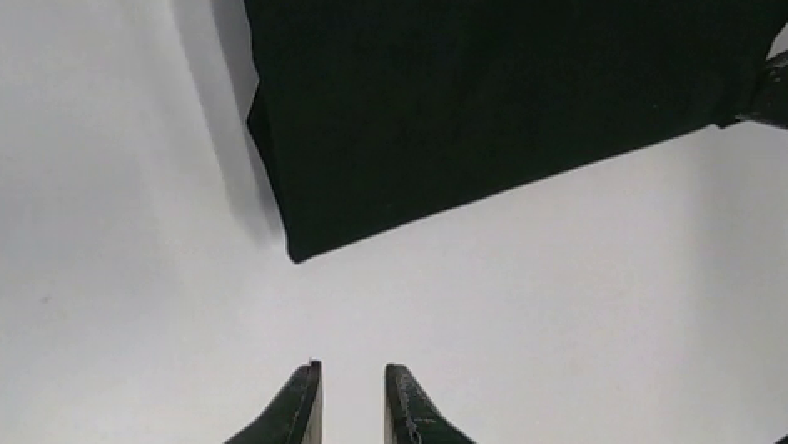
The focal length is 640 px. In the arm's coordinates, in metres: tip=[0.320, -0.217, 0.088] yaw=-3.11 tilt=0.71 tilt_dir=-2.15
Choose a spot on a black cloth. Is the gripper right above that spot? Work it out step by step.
Black cloth: pixel (458, 50)
Where the gripper would land: (251, 291)
Error right in the picture ≈ 0.064 m
Error up in the picture ≈ 0.074 m
Picture right, in the arm's axes = (cos(yaw), sin(yaw)) = (cos(-3.11), sin(-3.11)) = (-1.000, -0.032)
Picture up, in the arm's axes = (-sin(yaw), cos(yaw)) = (0.032, -1.000)
Move = error right · picture right + error up · picture up = 0.064 · (-1.000, -0.032) + 0.074 · (0.032, -1.000) = (-0.062, -0.076) m
Goal = tip + move = (0.320, -0.217) + (-0.062, -0.076) = (0.258, -0.293) m
Distance to move = √((-0.062)² + (-0.076)²) = 0.098 m
Lined up (within 0.02 m)? 0.098 ≥ 0.02, so no
